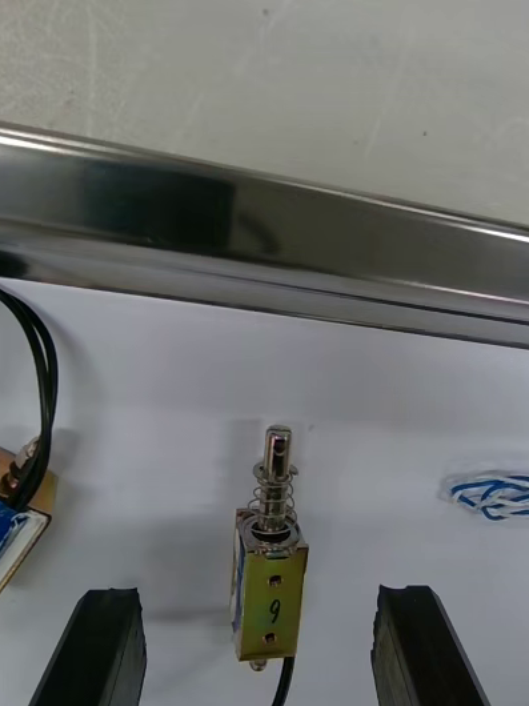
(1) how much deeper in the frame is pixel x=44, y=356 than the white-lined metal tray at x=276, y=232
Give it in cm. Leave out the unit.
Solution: 2.2
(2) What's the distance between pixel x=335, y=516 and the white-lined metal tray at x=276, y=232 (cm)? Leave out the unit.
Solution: 7.8
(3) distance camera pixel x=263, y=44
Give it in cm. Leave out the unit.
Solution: 9.2
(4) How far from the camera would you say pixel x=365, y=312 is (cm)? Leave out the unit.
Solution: 10.7
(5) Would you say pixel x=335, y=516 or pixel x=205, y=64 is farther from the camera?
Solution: pixel x=335, y=516
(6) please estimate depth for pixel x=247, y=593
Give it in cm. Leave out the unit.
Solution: 10.7
